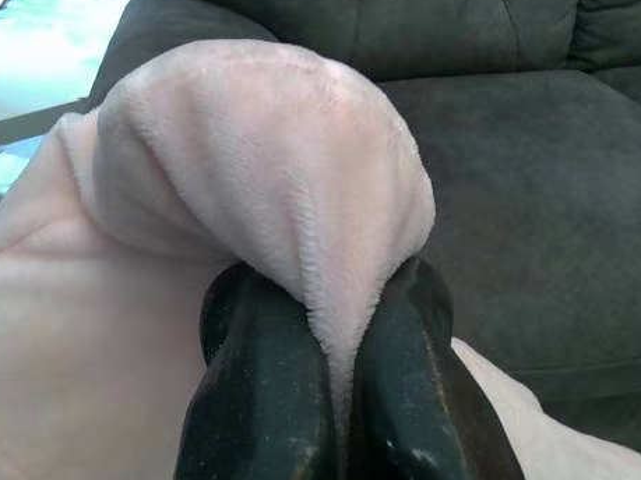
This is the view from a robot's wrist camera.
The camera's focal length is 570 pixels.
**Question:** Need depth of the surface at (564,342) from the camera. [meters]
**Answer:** 0.558 m

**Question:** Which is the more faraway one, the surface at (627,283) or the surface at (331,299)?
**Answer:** The surface at (627,283)

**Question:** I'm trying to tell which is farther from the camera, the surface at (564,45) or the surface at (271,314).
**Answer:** The surface at (564,45)

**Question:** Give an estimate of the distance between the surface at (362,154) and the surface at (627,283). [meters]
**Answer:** 0.591 m

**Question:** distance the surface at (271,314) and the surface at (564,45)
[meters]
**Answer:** 0.995 m

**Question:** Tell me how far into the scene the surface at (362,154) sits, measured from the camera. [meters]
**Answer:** 0.073 m

